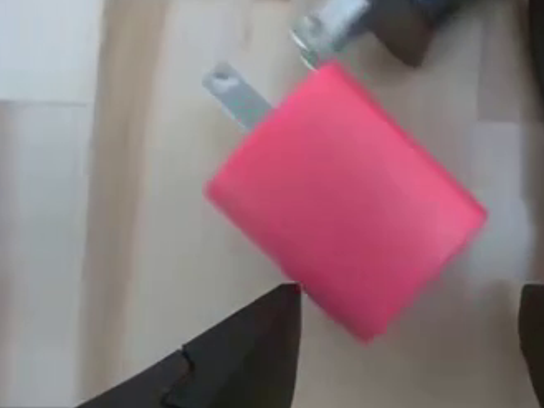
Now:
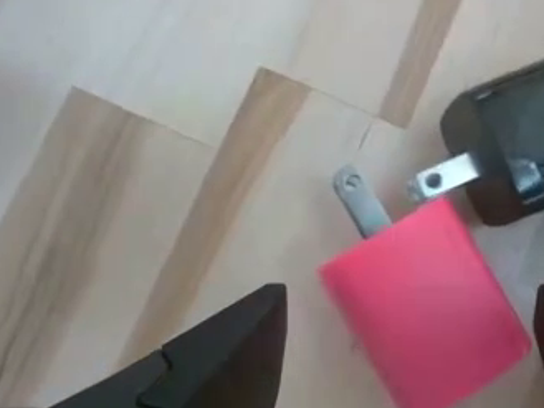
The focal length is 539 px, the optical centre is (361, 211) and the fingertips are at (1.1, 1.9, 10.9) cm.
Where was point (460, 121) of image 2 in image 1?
out of view
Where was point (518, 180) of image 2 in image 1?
out of view
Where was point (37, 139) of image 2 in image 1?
out of view
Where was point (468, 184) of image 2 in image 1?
[364, 19]
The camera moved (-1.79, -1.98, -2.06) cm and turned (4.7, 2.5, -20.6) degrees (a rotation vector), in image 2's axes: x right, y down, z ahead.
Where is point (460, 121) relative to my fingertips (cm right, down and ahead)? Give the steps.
In image 1: out of view, so can't triangulate
Depth ≈ 12.9 cm
Right of the camera = (x - centre x) × depth / focal length = (460 - 361) × 12.9 / 539 = 2.4 cm
Down from the camera = (y - centre y) × depth / focal length = (121 - 211) × 12.9 / 539 = -2.2 cm
From the fingertips = (right, down, depth) - fingertips = (2.4, -2.2, 12.9) - (1.1, 1.9, 10.9) = (1.3, -4.1, 2.0) cm
Would the fingertips close on that exact spot? no
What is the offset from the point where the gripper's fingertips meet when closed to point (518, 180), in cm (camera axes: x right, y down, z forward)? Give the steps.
In image 1: out of view, so can't triangulate
Depth ≈ 11.6 cm
Right of the camera = (x - centre x) × depth / focal length = (518 - 361) × 11.6 / 539 = 3.4 cm
Down from the camera = (y - centre y) × depth / focal length = (180 - 211) × 11.6 / 539 = -0.7 cm
From the fingertips = (right, down, depth) - fingertips = (3.4, -0.7, 11.6) - (1.1, 1.9, 10.9) = (2.3, -2.6, 0.7) cm
Would the fingertips close on that exact spot? no
